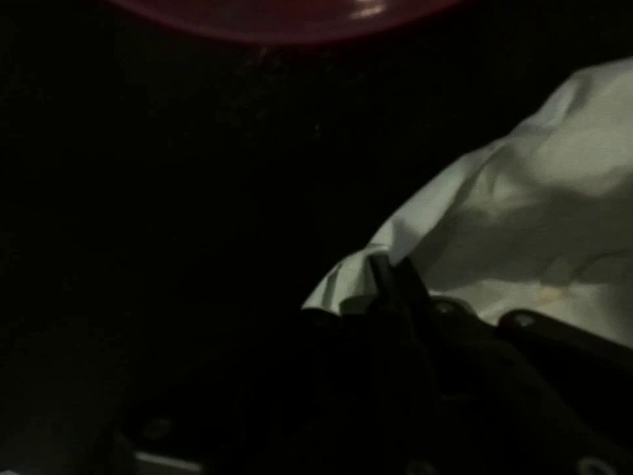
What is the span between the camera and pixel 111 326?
237mm

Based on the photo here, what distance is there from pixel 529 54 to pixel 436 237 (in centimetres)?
6.5

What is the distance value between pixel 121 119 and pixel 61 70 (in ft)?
0.074

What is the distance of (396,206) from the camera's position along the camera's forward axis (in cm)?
17.6

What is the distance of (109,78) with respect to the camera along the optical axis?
153 mm

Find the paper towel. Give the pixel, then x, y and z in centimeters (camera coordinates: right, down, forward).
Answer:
(591,177), at (8.5, -1.9, 15.4)

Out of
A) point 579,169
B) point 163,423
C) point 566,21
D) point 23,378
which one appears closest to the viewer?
point 163,423

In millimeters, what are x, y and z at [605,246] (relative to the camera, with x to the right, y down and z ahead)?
(98, 3, 169)

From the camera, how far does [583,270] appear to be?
177mm

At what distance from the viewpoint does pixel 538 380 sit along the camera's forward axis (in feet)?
0.308

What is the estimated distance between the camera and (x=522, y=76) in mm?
142

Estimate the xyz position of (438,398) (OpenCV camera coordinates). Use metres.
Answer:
(0.022, 0.029, 0.089)

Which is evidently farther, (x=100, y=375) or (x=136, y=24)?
(x=100, y=375)

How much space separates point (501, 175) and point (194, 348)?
6.54 inches

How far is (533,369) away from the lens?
97 mm

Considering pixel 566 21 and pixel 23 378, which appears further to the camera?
pixel 23 378

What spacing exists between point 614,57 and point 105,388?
0.283 metres

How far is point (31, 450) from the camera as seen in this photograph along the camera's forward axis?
34.1 cm
